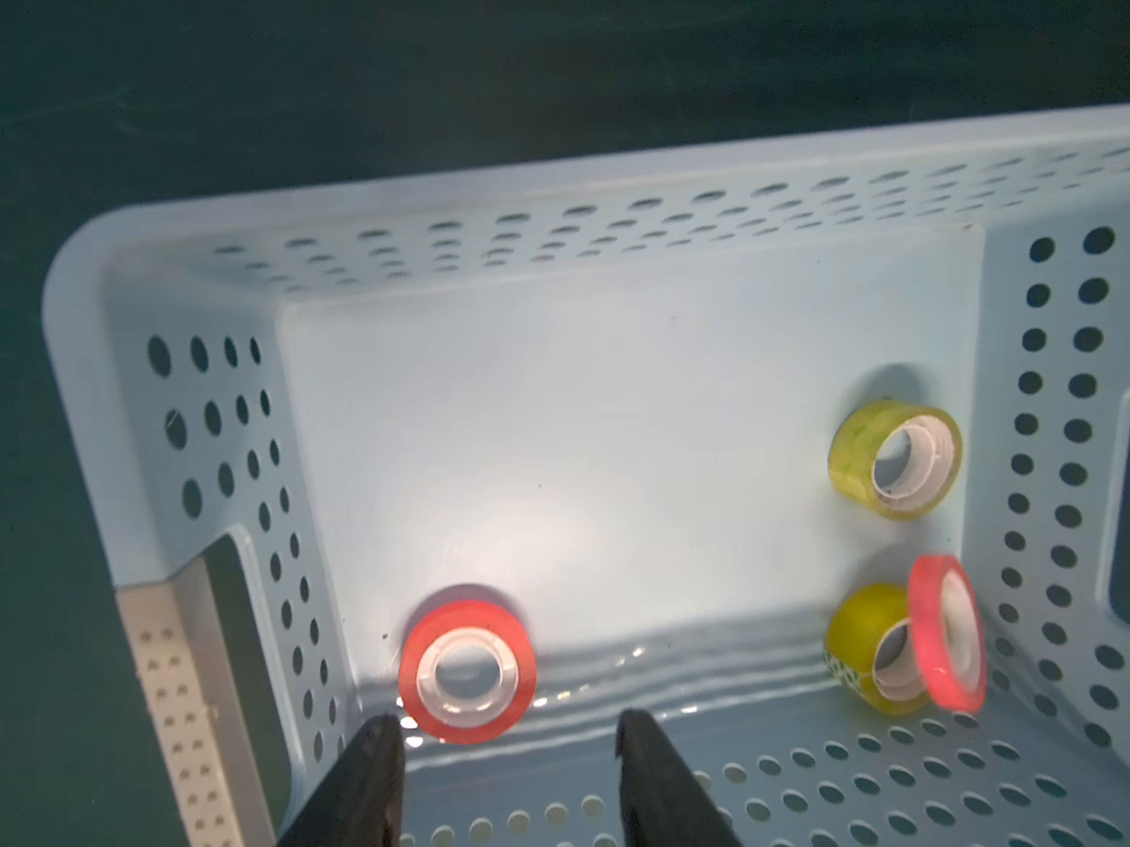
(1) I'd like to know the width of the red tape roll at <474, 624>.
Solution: Maybe 5.4 cm.
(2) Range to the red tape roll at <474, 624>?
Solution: Roughly 19.3 cm.
